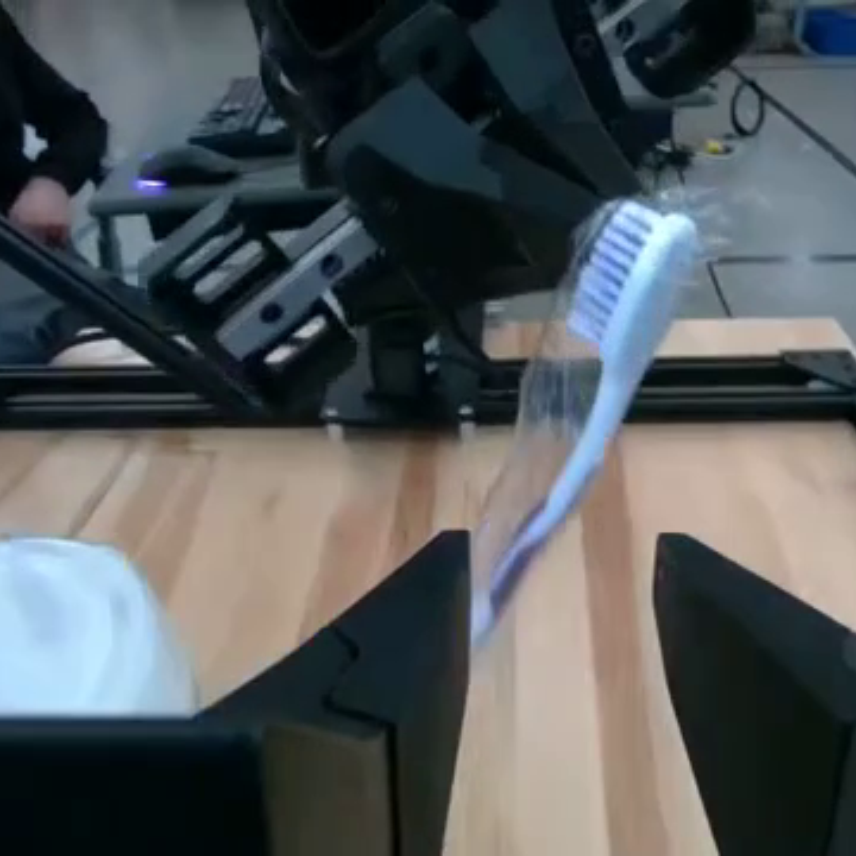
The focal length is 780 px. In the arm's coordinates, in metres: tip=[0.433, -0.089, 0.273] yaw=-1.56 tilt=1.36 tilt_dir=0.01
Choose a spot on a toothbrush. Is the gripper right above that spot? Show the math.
Toothbrush: pixel (621, 343)
Spot straight below the gripper: below the image
Gap right in the image ≈ 0.013 m
Gap up in the image ≈ 0.046 m
Image right, in the arm's axes = (cos(yaw), sin(yaw)) = (cos(-1.56), sin(-1.56)) = (0.011, -1.000)
Image up, in the arm's axes = (-sin(yaw), cos(yaw)) = (1.000, 0.011)
Move = gap right × image right + gap up × image up = 0.013 × (0.011, -1.000) + 0.046 × (1.000, 0.011) = (0.046, -0.012) m
Target = tip + move = (0.433, -0.089) + (0.046, -0.012) = (0.479, -0.101) m
Distance to move = √(0.046² + (-0.012)²) = 0.048 m
Lined up (within 0.02 m)? 0.048 ≥ 0.02, so no
